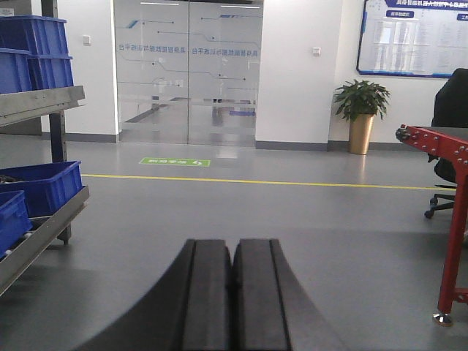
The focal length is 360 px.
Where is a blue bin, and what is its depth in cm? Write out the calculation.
Position in the image: (15, 80)
Edges: (16, 50), (16, 92)
Span in the image = 92 - 50 = 42 px
Physical span ~ 14.3 cm
Depth = focal length * physical span / span in the image = 360 * 14.3 / 42 = 122.6 cm
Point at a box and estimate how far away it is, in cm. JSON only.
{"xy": [49, 71], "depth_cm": 155.1}
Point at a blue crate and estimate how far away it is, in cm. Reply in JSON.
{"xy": [15, 223], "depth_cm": 135.7}
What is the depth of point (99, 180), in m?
3.12
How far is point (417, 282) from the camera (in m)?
1.79
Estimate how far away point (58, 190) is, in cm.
170.2
